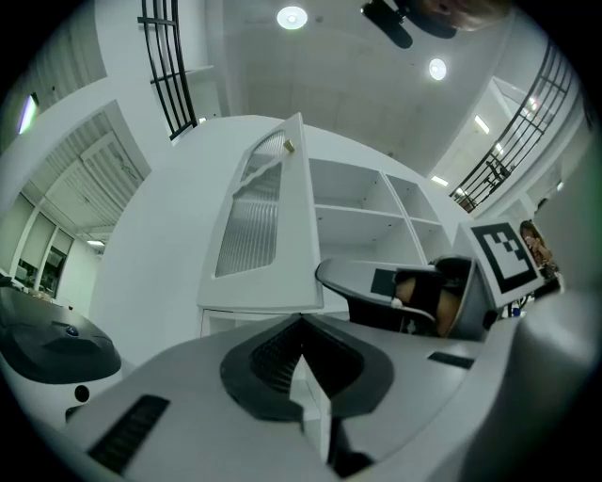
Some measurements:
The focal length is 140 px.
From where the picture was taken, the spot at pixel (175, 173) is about 86.2 centimetres away.
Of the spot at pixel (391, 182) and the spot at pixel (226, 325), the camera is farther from the spot at pixel (391, 182).
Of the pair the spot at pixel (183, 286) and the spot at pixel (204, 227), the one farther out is the spot at pixel (204, 227).
